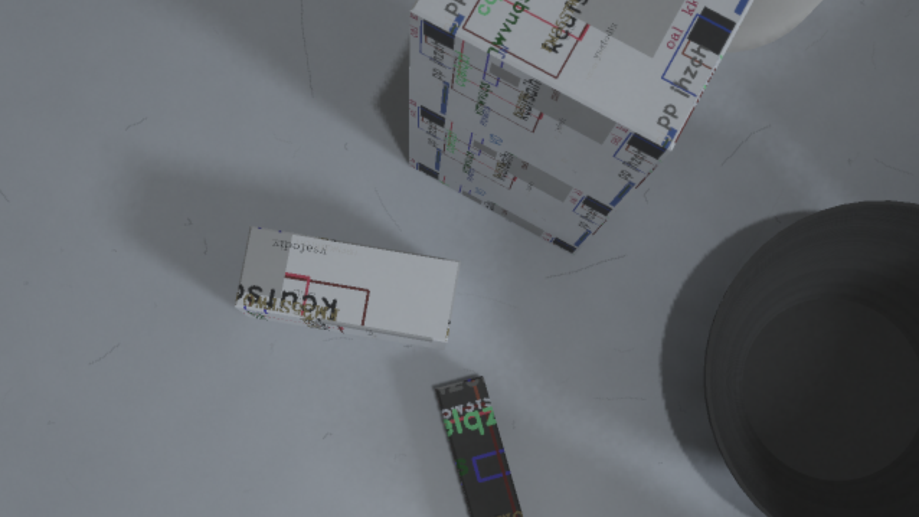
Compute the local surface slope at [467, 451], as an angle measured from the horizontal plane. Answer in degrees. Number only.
0
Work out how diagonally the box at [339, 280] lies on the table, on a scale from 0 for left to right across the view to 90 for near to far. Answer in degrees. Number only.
9
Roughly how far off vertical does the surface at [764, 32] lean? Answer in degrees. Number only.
0
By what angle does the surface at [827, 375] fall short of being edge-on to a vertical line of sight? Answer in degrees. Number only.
90
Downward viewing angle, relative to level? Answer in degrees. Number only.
78
